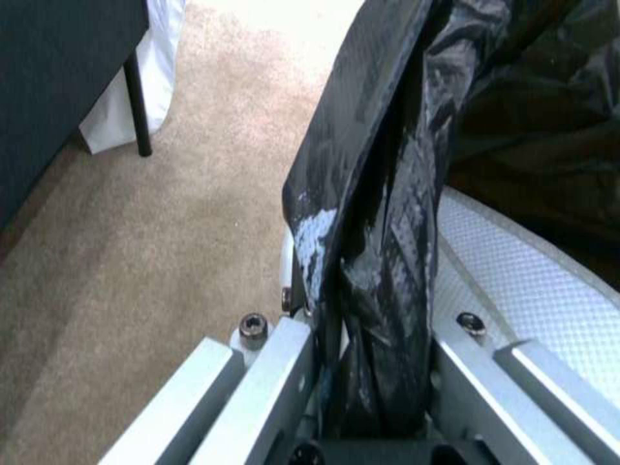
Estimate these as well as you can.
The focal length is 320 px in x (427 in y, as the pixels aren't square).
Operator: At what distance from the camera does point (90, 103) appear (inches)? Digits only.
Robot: 16.2
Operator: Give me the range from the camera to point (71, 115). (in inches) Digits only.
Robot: 14.9
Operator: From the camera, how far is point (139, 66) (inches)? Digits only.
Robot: 22.7
